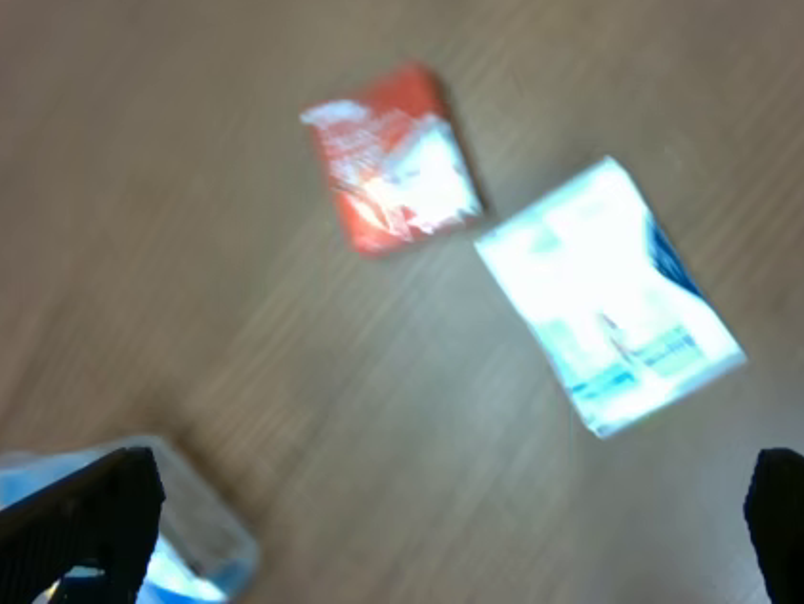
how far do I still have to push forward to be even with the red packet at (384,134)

25.8 cm

